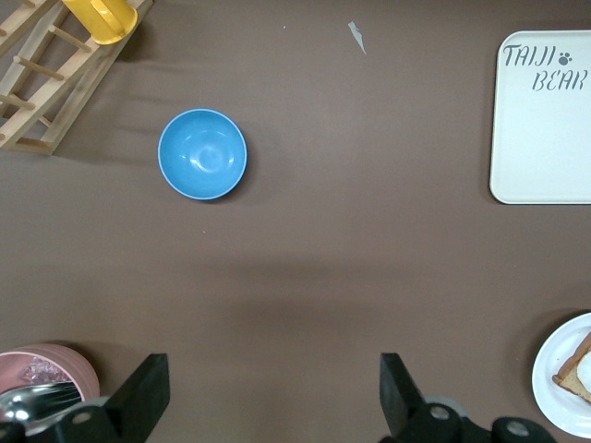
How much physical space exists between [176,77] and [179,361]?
482 mm

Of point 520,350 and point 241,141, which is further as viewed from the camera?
point 520,350

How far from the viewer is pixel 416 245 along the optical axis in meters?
0.595

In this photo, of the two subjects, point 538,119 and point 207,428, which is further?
point 207,428

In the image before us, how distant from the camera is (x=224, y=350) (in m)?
0.625

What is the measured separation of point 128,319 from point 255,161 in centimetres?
35.6

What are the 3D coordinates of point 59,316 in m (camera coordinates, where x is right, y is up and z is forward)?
(-0.423, -0.160, 0.626)

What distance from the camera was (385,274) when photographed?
1.974ft

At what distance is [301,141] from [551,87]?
0.403 m

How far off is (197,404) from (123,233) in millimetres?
331

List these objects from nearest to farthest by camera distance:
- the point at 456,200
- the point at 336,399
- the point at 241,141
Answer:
the point at 241,141, the point at 456,200, the point at 336,399

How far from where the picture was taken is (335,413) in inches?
24.95

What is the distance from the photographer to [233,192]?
0.592 m

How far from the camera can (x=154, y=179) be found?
59.3 centimetres

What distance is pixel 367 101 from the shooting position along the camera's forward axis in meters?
0.569

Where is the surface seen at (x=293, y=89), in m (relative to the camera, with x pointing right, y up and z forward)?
(-0.009, 0.217, 0.570)

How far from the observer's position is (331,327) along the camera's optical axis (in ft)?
2.017

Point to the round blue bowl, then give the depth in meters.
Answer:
[202,155], 0.574 meters
